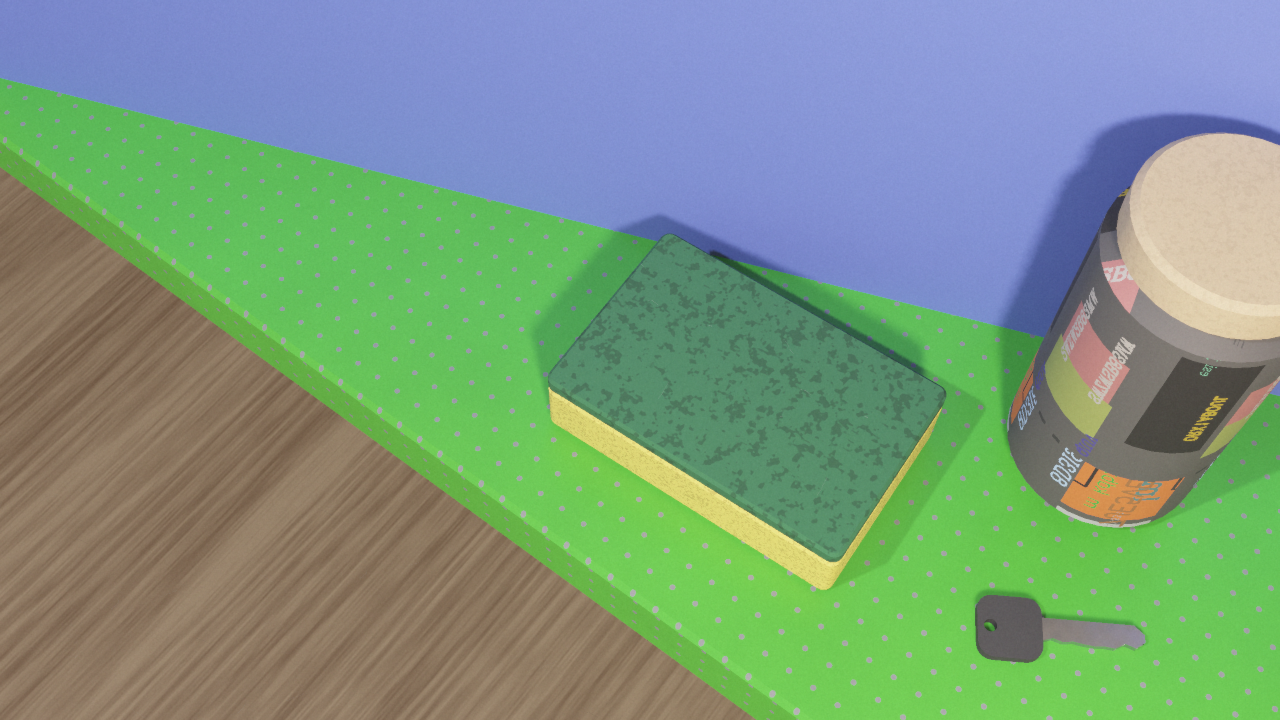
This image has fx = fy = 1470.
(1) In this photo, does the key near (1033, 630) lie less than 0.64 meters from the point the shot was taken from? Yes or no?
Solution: yes
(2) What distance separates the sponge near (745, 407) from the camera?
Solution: The distance between the lens and the sponge near (745, 407) is 0.453 meters.
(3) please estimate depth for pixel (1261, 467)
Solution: Pixel (1261, 467) lies at roughly 0.479 meters from the camera.
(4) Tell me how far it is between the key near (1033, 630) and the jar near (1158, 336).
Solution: From the key near (1033, 630) to the jar near (1158, 336) it is 0.114 meters.
